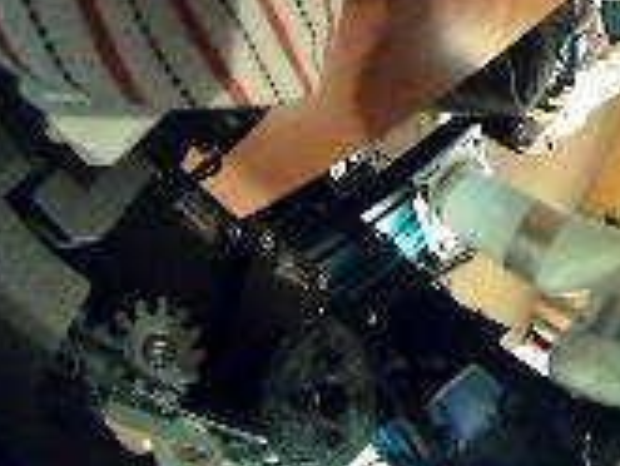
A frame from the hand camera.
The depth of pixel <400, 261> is 17.2 inches.
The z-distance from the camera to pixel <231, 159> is 7.5 inches.
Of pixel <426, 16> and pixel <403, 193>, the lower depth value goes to pixel <426, 16>.
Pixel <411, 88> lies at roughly 8.1 inches from the camera.
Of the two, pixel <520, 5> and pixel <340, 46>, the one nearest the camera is pixel <340, 46>.
